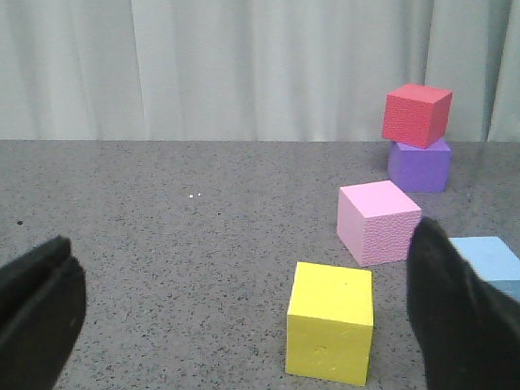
Query: is the yellow foam cube at (x=330, y=309) over 10 centimetres wide
Return a boolean.
Result: false
Query: the depth at the yellow foam cube at (x=330, y=309)? Spell it out.
Result: thirty-three centimetres
